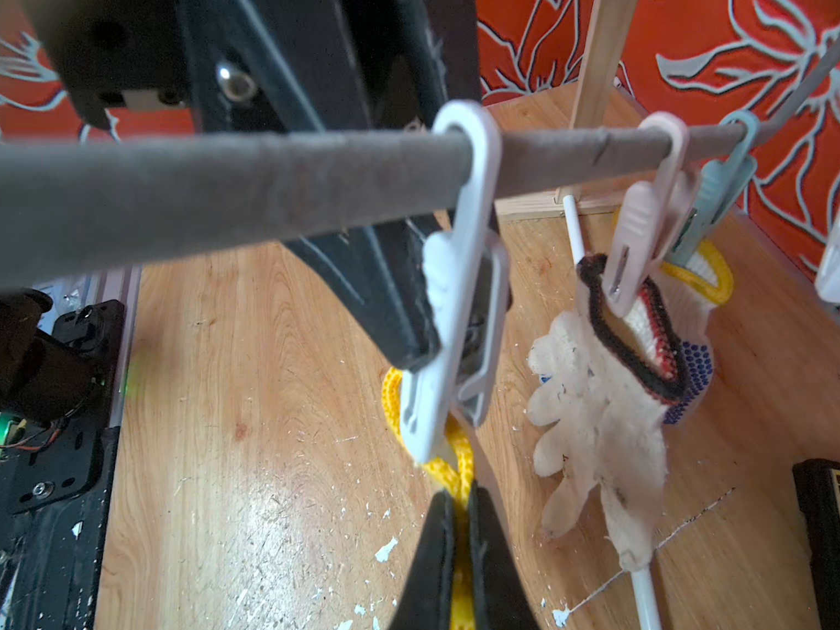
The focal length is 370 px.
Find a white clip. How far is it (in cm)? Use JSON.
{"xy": [456, 251], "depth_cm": 6.4}
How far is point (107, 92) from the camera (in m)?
0.09
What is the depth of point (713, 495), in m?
0.30
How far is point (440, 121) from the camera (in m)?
0.06
